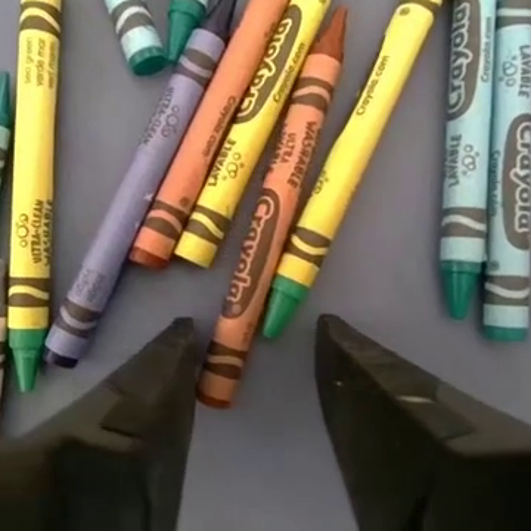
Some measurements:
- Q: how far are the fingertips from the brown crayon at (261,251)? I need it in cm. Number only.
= 2.2
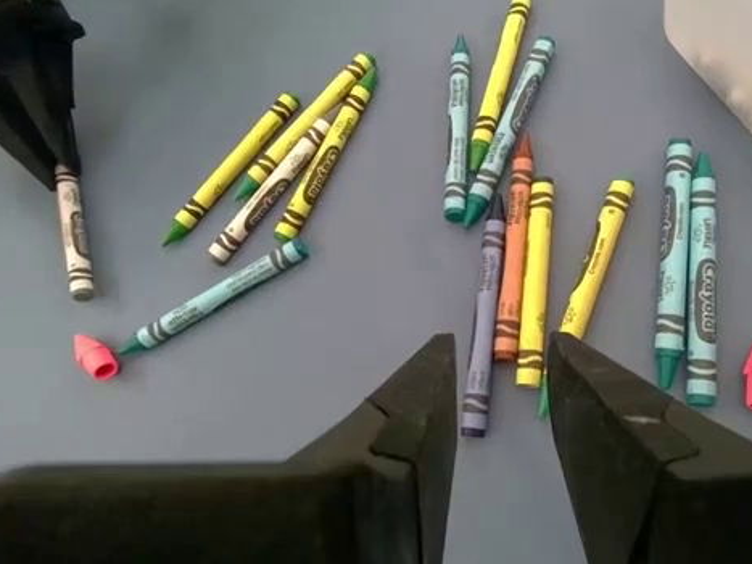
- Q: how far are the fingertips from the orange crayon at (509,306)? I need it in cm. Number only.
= 7.9
